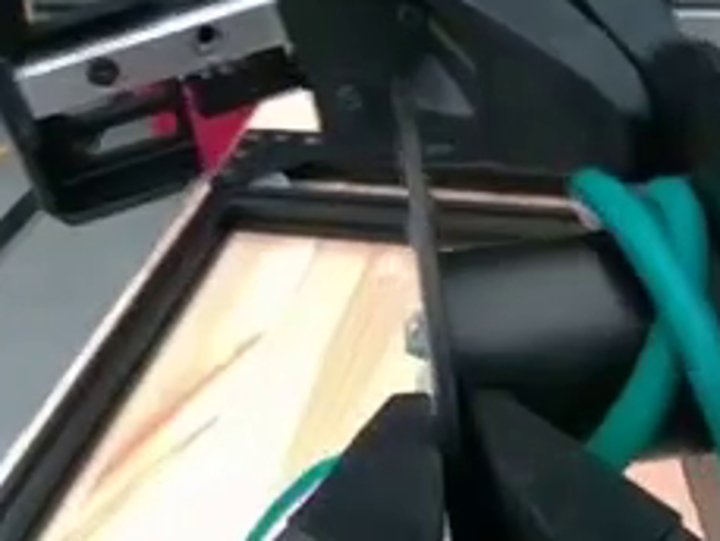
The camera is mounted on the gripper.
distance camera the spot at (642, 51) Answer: 13.5cm.
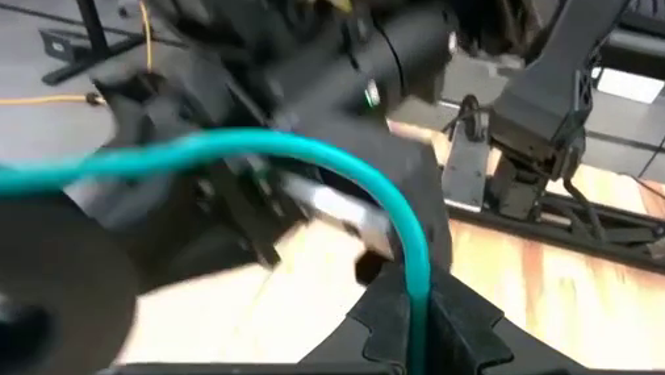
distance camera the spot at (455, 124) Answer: 59.8cm.
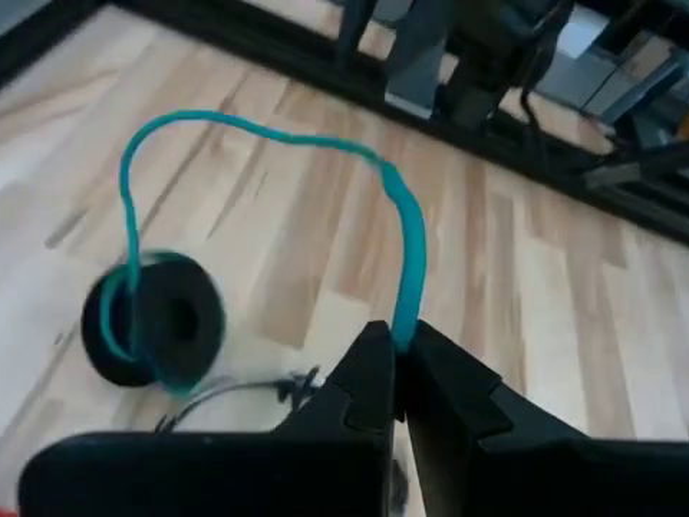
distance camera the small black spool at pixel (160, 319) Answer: 23.6cm.
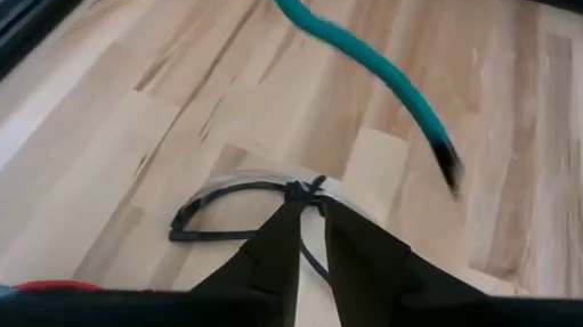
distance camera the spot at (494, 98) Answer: 31.7cm.
